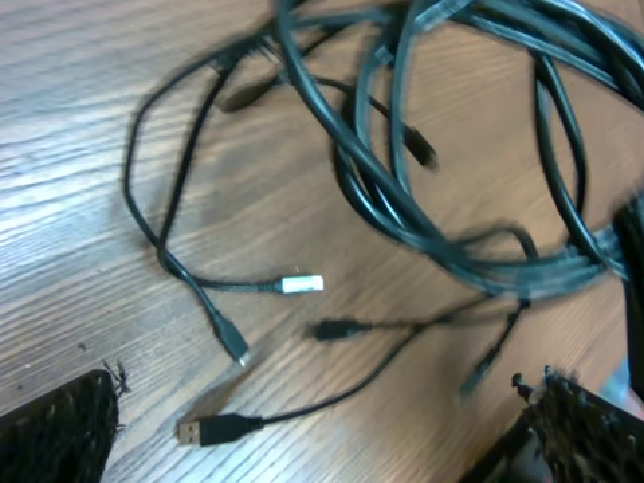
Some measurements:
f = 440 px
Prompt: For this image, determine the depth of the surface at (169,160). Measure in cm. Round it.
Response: 26 cm.

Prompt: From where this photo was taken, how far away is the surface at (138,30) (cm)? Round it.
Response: 26 cm.

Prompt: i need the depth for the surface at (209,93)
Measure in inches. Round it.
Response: 11 in.

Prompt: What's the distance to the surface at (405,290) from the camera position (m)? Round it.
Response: 0.34 m.

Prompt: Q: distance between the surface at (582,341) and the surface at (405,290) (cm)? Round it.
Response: 25 cm.

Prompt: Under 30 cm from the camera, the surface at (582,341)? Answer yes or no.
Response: No.

